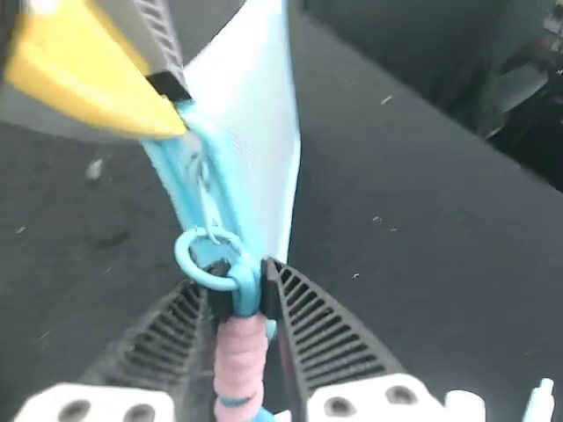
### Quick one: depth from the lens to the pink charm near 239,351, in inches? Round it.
Roughly 5 inches from the viewpoint.

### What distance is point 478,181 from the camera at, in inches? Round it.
Approximately 14 inches.

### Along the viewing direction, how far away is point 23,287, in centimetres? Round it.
Approximately 21 centimetres.

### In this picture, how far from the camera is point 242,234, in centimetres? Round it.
I'd estimate 13 centimetres.

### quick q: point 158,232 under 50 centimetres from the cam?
yes

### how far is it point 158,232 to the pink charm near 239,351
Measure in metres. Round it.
About 0.14 metres.

